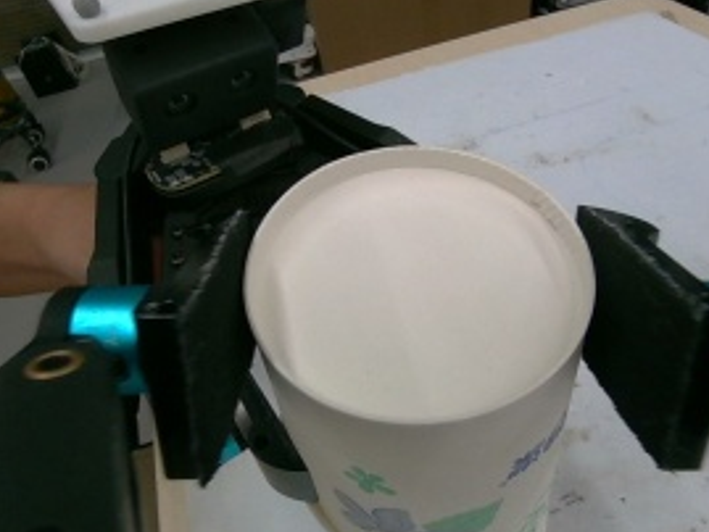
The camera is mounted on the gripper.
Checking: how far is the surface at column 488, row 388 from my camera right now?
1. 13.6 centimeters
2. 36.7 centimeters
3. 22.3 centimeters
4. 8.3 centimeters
4.
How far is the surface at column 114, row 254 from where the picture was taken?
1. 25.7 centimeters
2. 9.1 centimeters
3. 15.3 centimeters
3.
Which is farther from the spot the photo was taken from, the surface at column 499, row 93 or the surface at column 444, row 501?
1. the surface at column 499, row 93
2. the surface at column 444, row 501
1.
